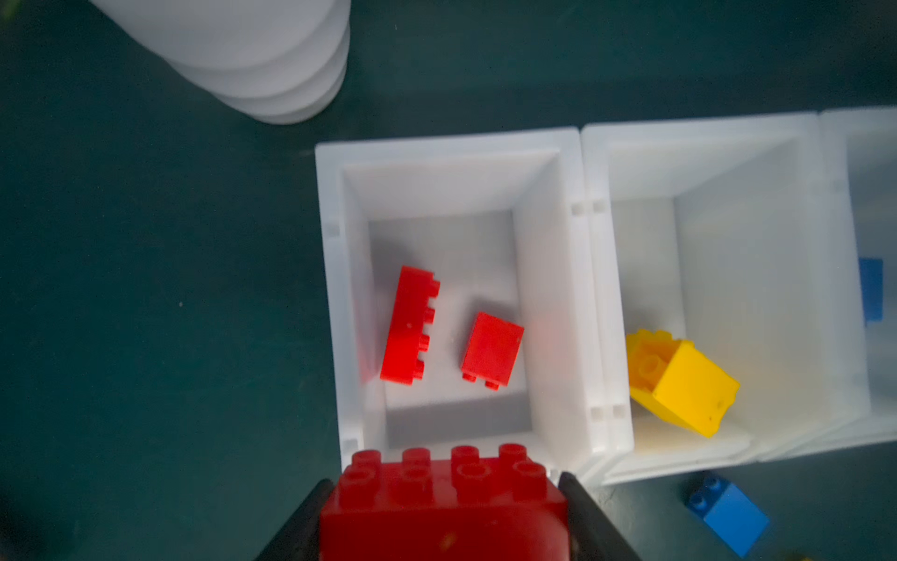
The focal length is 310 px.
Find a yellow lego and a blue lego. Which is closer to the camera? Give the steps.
Yellow lego: pixel (683, 388), depth ≈ 16.0 cm
Blue lego: pixel (733, 517), depth ≈ 21.4 cm
Comparison: 16.0 < 21.4
Closer to the camera: yellow lego
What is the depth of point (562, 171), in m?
0.14
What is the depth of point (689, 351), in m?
0.16
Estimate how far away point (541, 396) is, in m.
0.19
